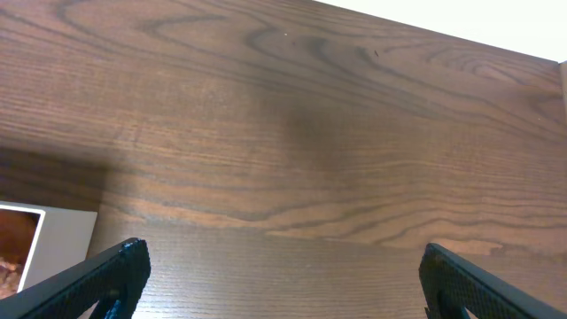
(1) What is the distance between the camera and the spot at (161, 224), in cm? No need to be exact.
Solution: 33
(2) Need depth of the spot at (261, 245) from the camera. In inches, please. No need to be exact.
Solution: 14
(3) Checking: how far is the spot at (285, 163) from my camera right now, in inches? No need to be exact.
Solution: 15
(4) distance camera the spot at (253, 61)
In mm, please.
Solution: 399
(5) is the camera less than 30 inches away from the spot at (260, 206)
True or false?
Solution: true
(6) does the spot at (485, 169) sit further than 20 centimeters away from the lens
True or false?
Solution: true
